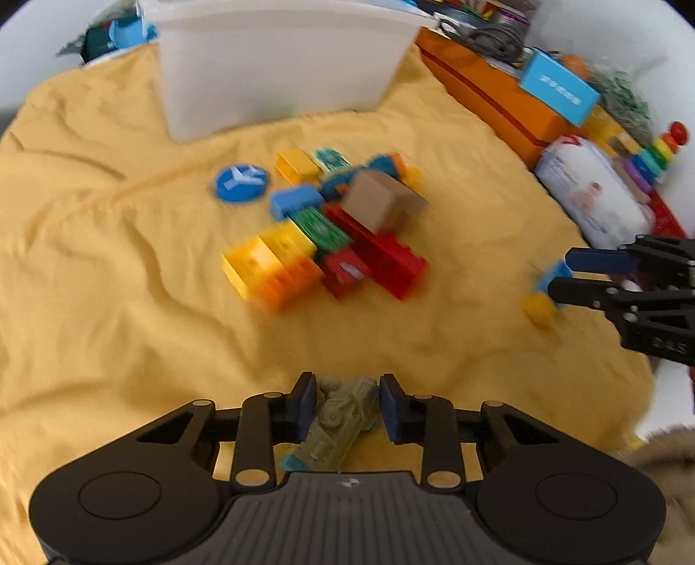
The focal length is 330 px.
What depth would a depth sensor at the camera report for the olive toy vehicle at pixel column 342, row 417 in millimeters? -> 136mm
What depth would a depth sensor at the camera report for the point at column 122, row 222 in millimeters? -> 174mm
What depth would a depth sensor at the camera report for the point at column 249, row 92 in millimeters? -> 225mm
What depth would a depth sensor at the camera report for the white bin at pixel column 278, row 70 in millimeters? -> 217mm
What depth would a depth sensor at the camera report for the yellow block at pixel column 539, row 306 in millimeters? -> 216mm
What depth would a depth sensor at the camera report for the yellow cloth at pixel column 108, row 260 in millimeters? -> 161mm
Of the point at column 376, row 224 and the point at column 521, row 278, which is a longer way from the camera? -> the point at column 521, row 278
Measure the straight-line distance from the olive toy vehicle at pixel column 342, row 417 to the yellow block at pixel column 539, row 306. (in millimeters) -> 175mm
